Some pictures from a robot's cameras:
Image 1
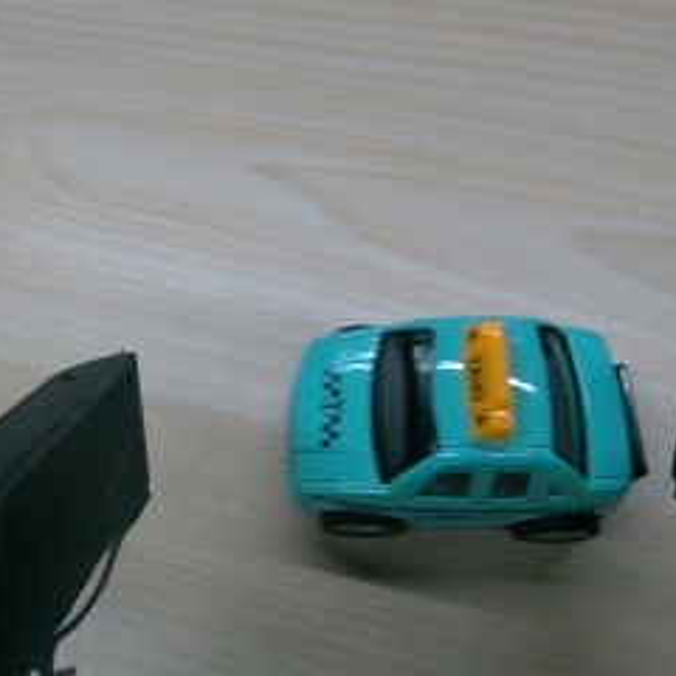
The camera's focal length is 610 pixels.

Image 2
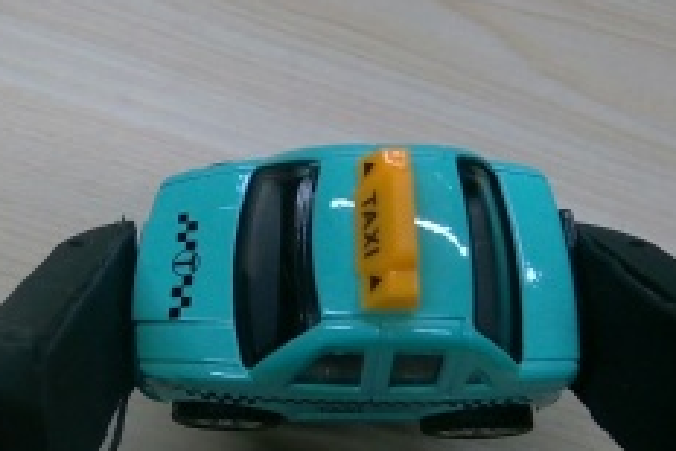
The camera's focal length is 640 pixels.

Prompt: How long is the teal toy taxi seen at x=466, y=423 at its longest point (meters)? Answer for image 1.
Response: Approximately 0.063 meters.

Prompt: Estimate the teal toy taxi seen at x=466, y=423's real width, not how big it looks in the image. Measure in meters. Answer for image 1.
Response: 0.038 meters

